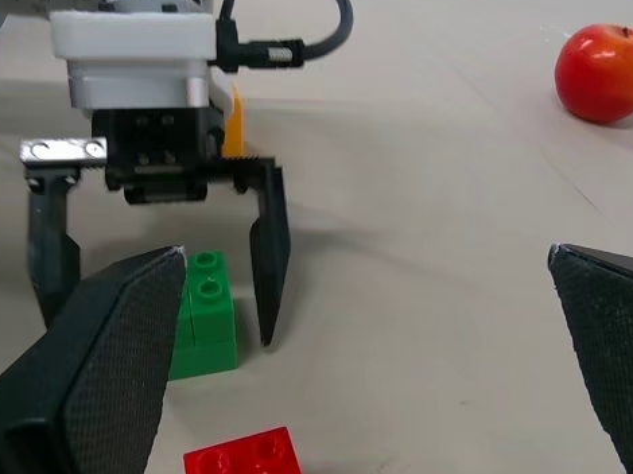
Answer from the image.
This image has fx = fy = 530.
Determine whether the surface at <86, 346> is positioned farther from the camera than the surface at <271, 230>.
no
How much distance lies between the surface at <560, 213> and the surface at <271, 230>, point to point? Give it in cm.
approximately 18.6 cm
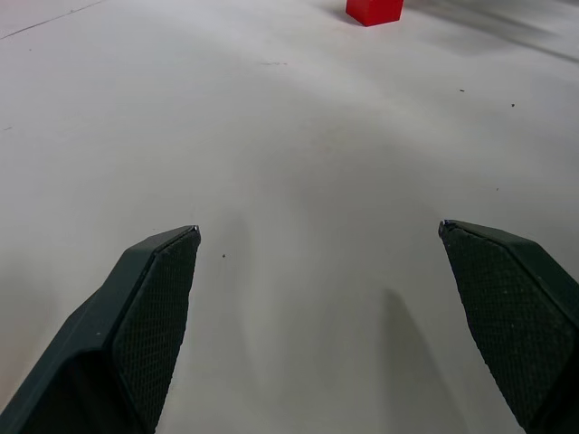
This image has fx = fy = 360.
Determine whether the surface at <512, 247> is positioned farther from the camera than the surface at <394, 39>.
no
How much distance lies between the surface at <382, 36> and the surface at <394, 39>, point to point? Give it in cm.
approximately 0.9 cm
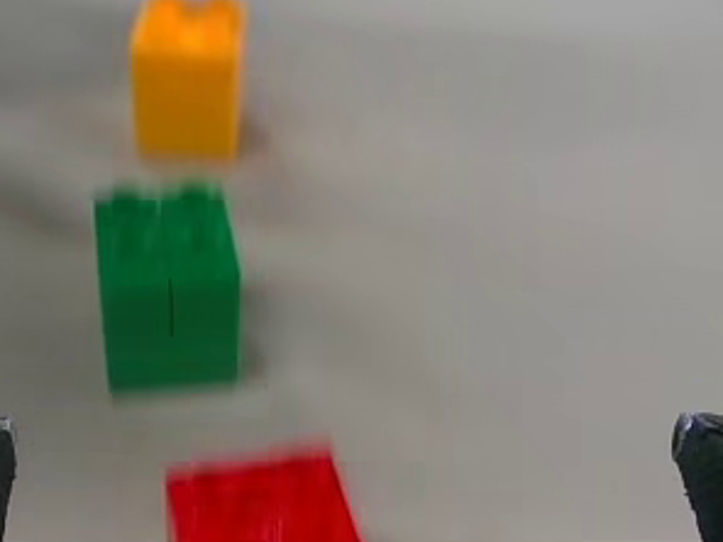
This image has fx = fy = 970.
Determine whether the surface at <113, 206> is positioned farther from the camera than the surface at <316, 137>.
no
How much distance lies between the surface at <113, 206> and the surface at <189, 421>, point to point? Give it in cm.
approximately 5.0 cm
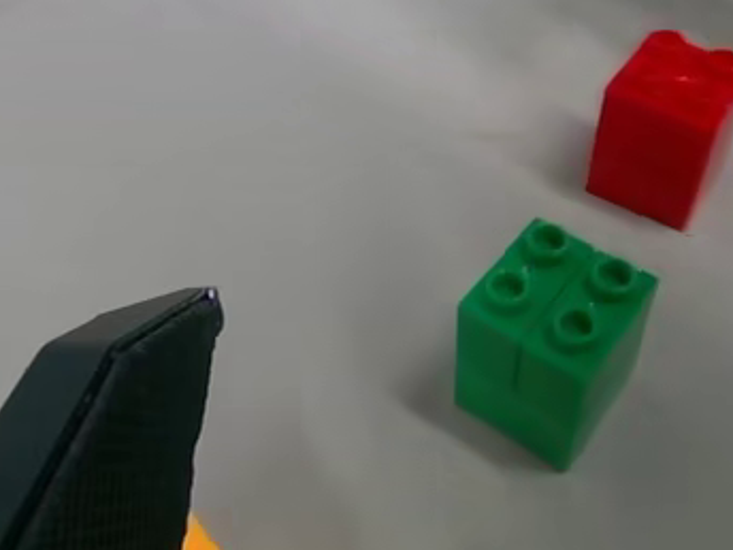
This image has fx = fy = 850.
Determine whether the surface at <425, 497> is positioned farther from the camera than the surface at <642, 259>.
no
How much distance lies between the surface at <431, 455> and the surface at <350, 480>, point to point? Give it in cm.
approximately 1.9 cm
